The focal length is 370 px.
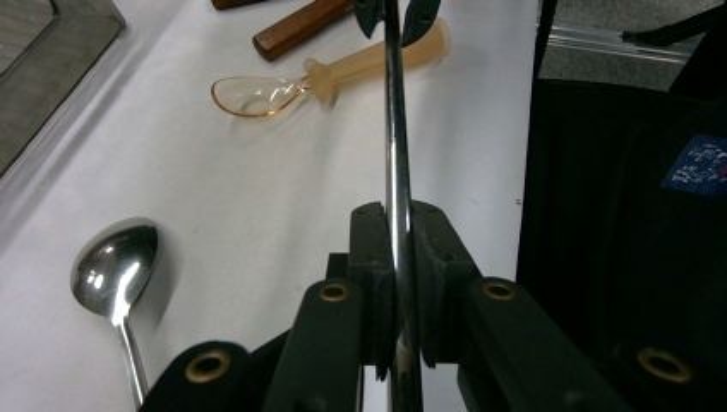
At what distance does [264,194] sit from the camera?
17.7 cm

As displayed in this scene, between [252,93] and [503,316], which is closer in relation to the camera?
[503,316]

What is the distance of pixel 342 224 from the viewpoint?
0.170 metres

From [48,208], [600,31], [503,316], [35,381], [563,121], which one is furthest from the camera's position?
[600,31]

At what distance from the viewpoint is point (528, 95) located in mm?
199

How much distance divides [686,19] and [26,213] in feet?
4.747

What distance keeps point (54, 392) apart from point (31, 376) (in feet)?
0.040

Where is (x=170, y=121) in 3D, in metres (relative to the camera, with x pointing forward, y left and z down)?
(0.198, 0.103, -0.045)

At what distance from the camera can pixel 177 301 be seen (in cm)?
15.7

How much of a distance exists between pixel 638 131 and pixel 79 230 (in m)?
0.331

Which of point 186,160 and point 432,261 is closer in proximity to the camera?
point 432,261

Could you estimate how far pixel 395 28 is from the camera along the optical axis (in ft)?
0.376

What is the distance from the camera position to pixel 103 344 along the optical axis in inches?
5.90

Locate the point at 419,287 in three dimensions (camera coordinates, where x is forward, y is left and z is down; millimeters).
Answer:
(85, -13, 19)

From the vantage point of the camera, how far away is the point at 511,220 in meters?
0.167

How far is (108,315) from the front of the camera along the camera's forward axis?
14.1 cm

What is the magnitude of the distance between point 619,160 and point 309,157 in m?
0.195
